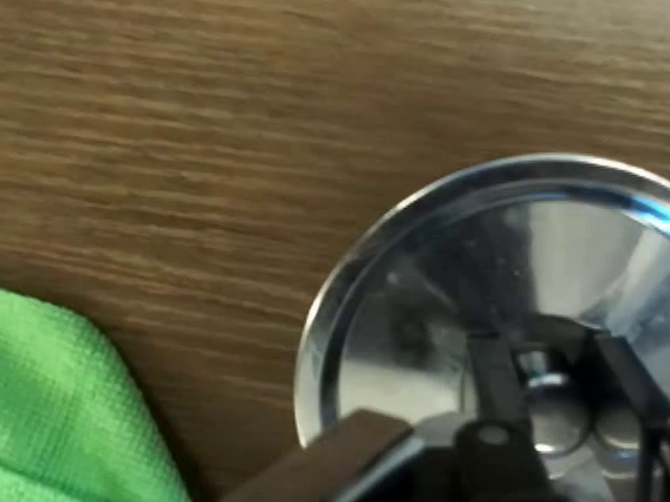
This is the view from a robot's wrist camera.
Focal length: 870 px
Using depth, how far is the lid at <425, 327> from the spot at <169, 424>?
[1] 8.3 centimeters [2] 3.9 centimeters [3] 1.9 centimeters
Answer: [1]
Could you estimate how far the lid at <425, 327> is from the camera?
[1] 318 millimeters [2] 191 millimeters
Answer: [2]
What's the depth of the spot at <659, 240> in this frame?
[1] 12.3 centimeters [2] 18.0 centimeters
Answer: [2]
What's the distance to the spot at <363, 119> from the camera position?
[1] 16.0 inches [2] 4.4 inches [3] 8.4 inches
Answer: [3]
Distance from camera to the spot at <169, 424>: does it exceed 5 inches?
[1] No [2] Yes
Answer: [2]
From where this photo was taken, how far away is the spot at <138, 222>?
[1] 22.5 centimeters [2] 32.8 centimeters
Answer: [1]
